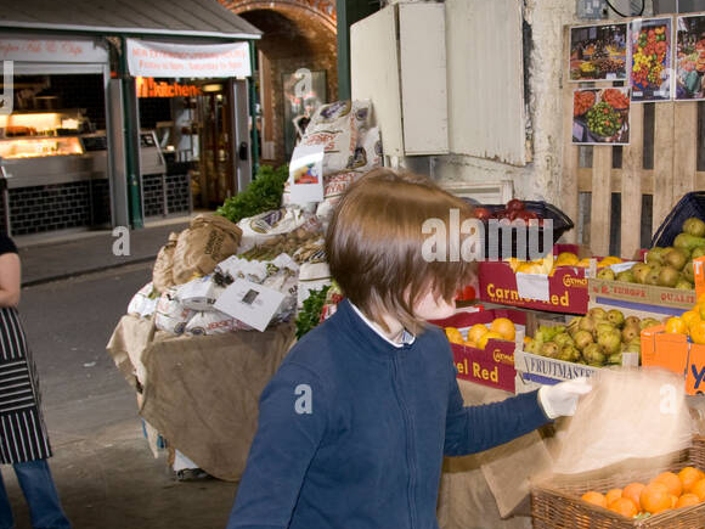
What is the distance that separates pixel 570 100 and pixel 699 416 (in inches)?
107

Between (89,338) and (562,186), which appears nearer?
(562,186)

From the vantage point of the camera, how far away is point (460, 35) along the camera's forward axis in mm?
7509

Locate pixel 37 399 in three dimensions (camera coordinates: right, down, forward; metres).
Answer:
(-1.50, 0.65, 5.65)

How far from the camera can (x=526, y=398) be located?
2526 mm

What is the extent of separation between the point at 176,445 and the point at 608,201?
9.13 ft

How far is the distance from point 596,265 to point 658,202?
94 cm

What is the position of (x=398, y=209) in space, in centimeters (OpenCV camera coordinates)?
(9, -10, 209)

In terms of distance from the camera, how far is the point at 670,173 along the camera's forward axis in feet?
18.9

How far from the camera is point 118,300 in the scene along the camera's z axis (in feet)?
41.8

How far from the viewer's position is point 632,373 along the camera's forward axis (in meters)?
4.10

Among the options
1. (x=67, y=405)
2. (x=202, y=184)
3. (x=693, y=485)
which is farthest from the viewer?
(x=202, y=184)

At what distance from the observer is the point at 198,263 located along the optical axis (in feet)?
23.4

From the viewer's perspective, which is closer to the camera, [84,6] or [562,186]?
[562,186]

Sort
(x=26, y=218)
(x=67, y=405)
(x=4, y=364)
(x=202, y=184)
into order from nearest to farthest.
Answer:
(x=4, y=364)
(x=67, y=405)
(x=26, y=218)
(x=202, y=184)

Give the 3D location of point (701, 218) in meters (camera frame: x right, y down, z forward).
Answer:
(1.58, -0.21, 4.99)

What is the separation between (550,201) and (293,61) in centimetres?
1870

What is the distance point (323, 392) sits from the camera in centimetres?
205

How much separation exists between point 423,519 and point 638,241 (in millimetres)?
4180

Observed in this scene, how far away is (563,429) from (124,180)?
14.6 meters

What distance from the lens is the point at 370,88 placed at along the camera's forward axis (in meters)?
9.05

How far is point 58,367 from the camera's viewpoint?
31.6 feet

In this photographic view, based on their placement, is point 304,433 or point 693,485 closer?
point 304,433
